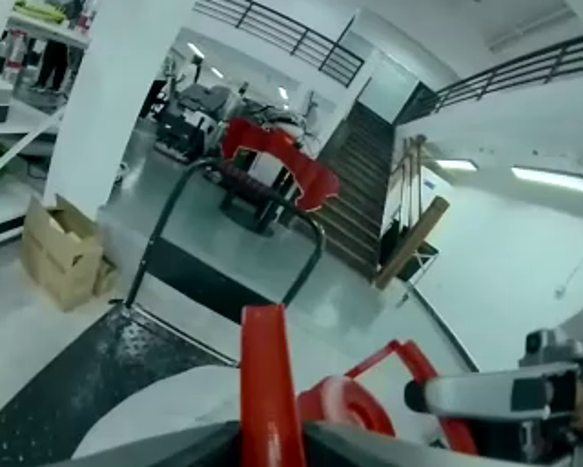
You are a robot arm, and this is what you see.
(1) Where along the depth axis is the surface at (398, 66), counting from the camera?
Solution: 23.9 feet.
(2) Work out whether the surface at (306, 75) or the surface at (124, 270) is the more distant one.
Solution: The surface at (306, 75).
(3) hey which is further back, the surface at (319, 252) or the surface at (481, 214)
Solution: The surface at (481, 214).
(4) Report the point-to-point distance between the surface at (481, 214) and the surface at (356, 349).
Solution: 12.3 feet.
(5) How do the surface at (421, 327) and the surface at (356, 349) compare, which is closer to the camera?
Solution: The surface at (356, 349).
